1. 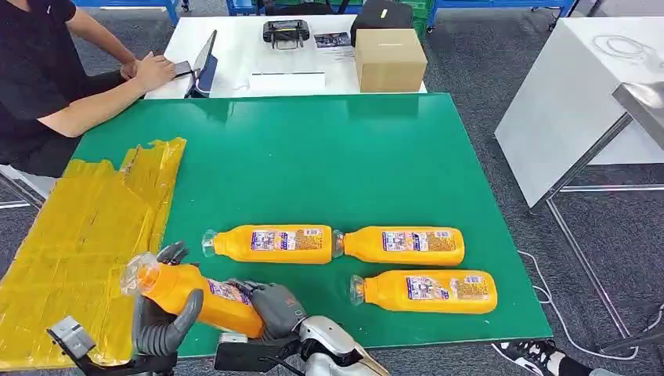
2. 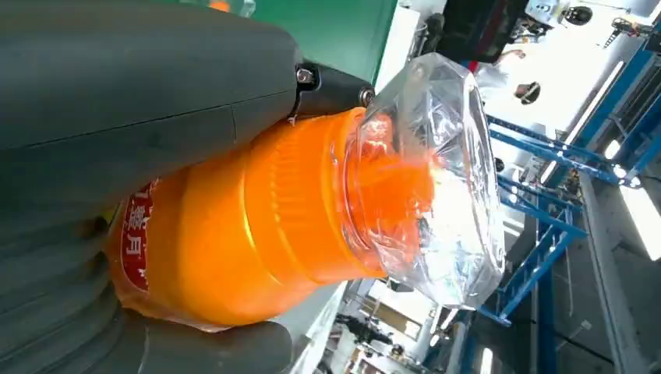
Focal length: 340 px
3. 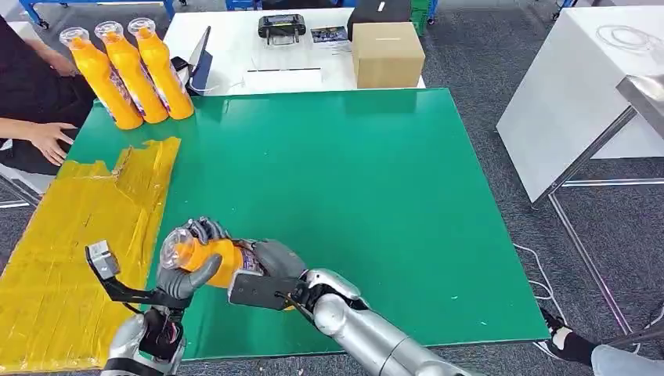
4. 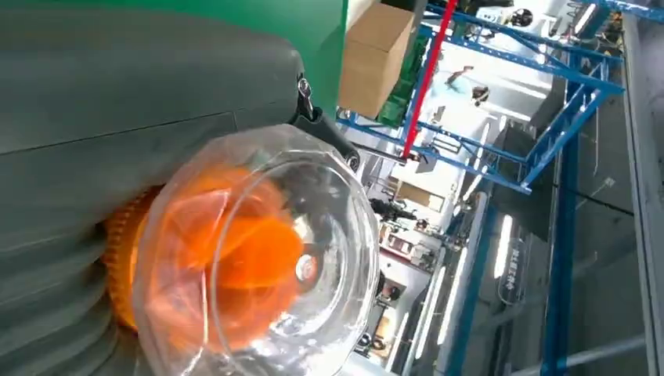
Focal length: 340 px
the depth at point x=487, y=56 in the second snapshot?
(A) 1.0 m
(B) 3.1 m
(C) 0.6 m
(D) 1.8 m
D
